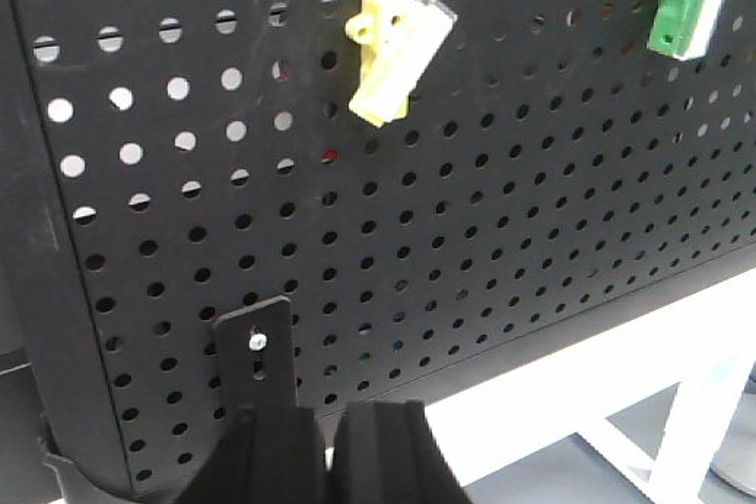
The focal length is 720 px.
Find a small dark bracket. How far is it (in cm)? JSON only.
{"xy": [253, 335], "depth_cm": 25.7}
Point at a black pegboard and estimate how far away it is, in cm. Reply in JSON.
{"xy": [568, 167], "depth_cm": 30.0}
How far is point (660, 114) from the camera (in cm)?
31.0
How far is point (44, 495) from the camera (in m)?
0.291
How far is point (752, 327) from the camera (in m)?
0.404
